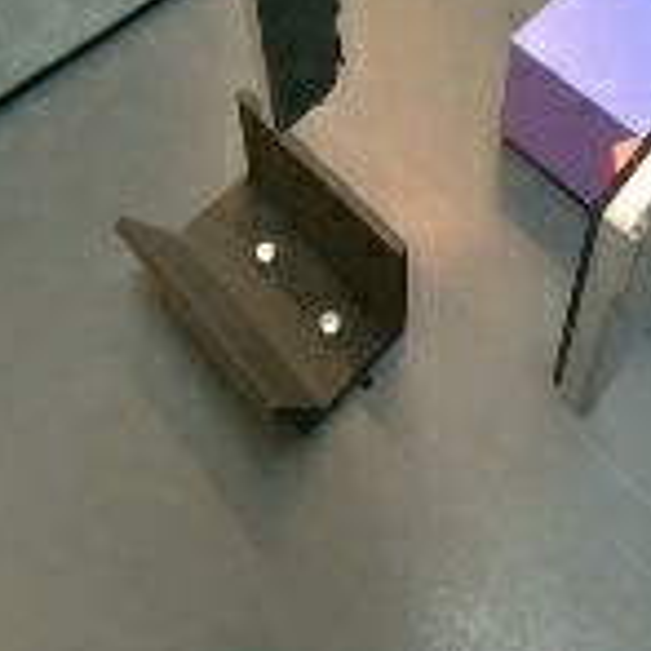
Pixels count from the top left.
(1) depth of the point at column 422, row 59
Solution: 45.4 cm
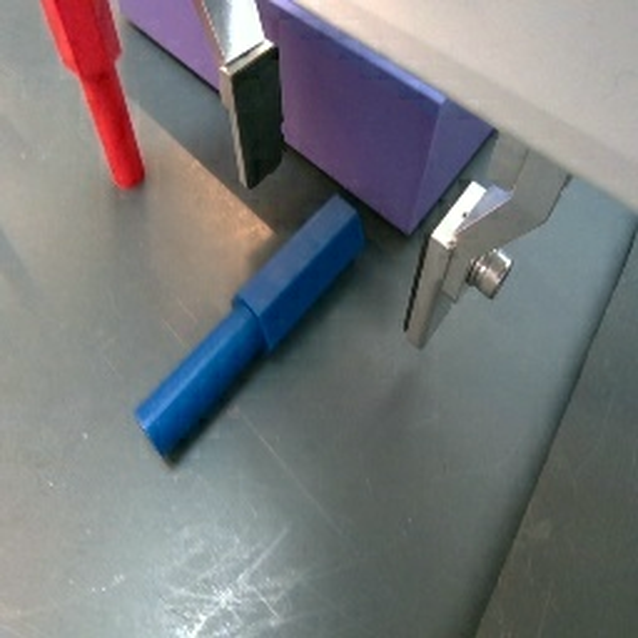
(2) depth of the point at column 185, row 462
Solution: 13.1 cm
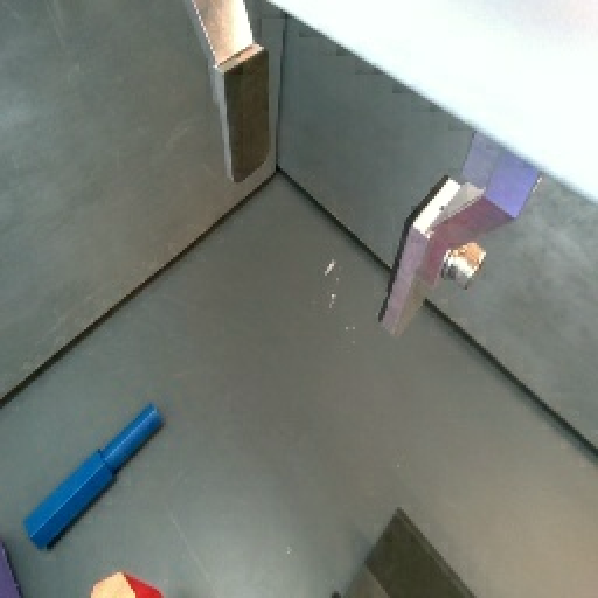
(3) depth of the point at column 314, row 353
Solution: 33.1 cm
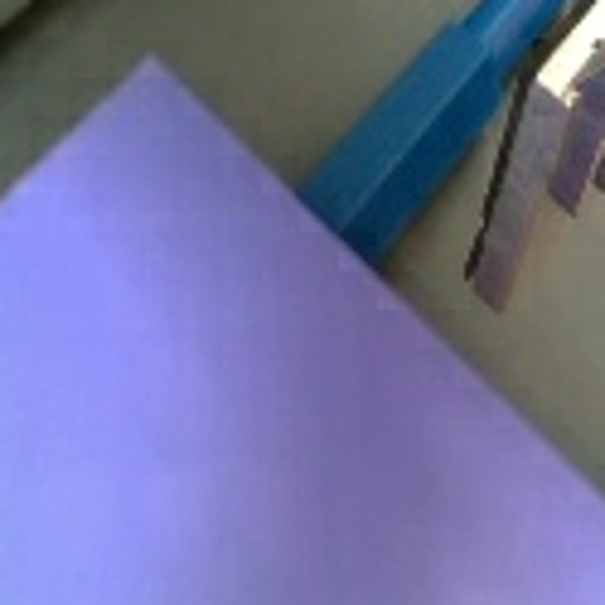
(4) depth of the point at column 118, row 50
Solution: 20.5 cm
